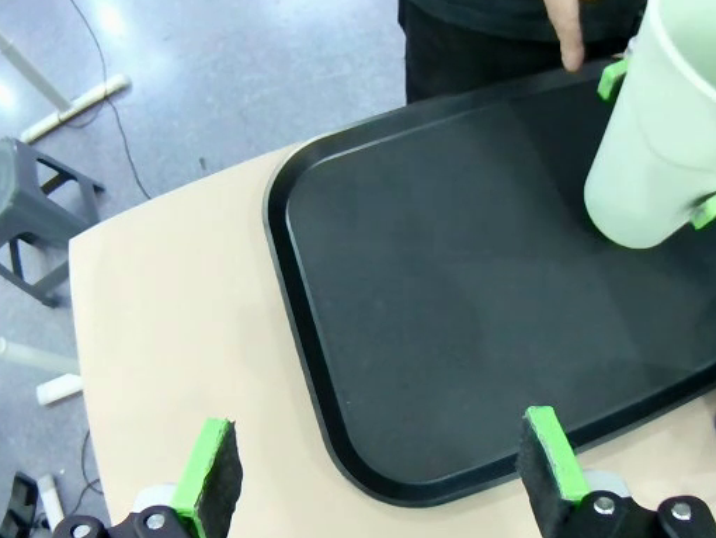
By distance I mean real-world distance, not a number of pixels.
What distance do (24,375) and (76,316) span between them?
1264mm

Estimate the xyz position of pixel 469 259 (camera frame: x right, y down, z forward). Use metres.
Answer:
(0.074, -0.007, 0.334)

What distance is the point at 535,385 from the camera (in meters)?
0.30

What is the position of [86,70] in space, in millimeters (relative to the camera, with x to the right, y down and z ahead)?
(-1052, -767, 1670)

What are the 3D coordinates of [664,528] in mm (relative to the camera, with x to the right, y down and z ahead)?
(62, 53, 80)

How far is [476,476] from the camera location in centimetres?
28.5

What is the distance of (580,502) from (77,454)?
4.844 feet

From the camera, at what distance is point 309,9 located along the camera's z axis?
1.59 meters

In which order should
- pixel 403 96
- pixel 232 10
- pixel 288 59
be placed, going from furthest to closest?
pixel 232 10, pixel 288 59, pixel 403 96

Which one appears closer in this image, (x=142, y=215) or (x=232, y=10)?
(x=142, y=215)

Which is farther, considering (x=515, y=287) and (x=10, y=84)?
(x=10, y=84)

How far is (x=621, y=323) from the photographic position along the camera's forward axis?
1.002ft

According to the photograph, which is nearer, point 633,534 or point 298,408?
point 633,534

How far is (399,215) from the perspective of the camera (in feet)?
1.15

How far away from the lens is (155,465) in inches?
12.74

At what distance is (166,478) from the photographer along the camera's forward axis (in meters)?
0.32

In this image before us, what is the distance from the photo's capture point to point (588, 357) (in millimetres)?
302

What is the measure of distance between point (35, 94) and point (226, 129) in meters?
0.98

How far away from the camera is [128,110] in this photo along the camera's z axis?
1573mm

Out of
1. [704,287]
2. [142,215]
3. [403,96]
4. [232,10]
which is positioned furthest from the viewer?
[232,10]

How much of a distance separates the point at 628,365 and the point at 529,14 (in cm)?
30.7

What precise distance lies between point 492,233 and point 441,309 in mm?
64

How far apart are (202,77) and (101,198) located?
1.685 ft
